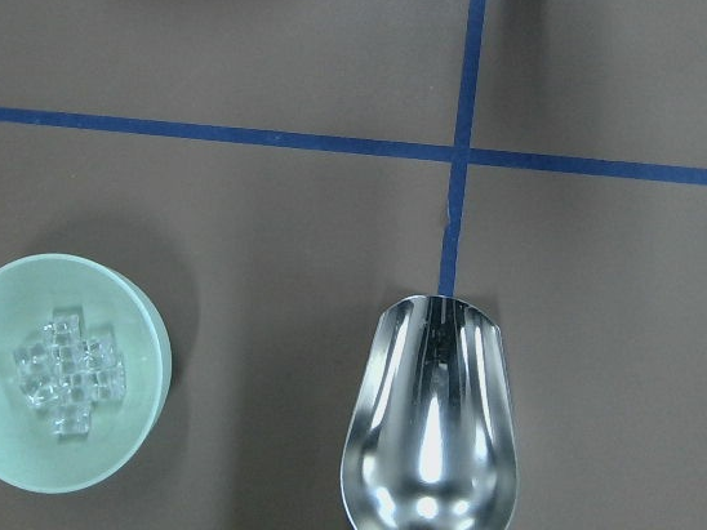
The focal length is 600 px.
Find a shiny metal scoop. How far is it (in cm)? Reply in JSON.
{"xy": [428, 459], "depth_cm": 33.6}
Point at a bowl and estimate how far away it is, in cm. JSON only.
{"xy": [10, 439], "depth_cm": 37.6}
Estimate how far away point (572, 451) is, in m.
0.358
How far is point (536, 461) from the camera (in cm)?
36.0
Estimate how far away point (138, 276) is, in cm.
39.6
